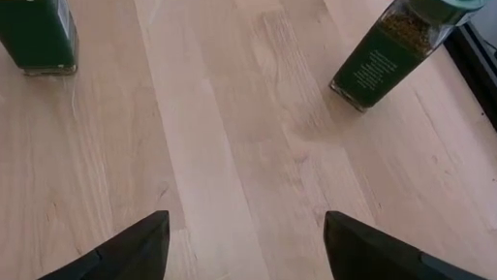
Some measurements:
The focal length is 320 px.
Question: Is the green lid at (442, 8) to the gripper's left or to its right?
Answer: Pretty sure it's right.

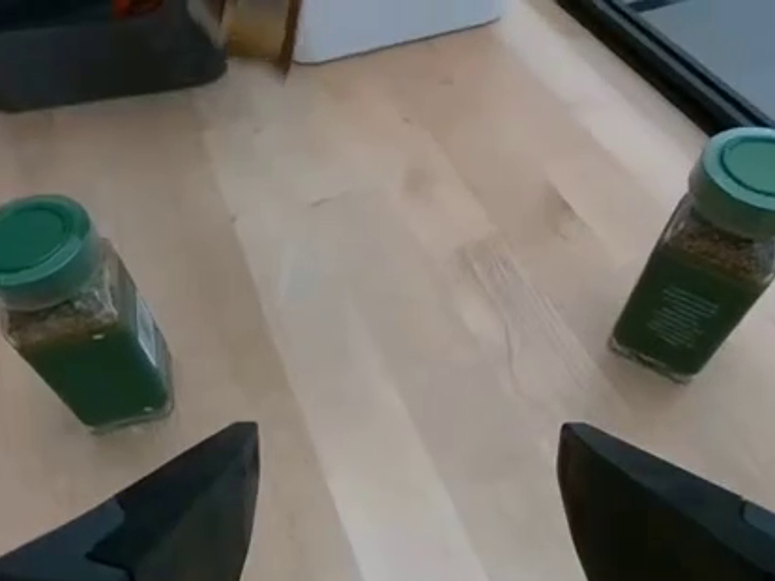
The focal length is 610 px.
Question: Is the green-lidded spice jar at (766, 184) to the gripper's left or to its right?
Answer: Pretty sure it's right.

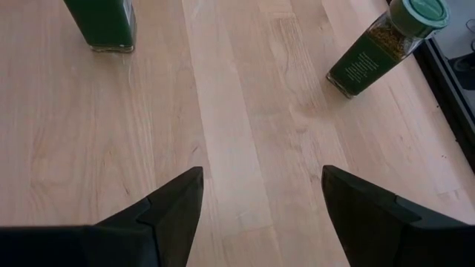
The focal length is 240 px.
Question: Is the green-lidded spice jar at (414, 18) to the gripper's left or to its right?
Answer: Pretty sure it's right.

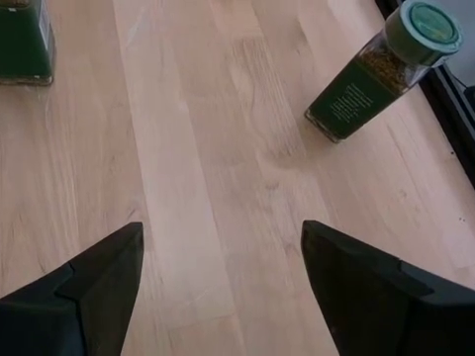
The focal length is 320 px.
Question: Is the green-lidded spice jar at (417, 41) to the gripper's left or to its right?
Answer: Pretty sure it's right.

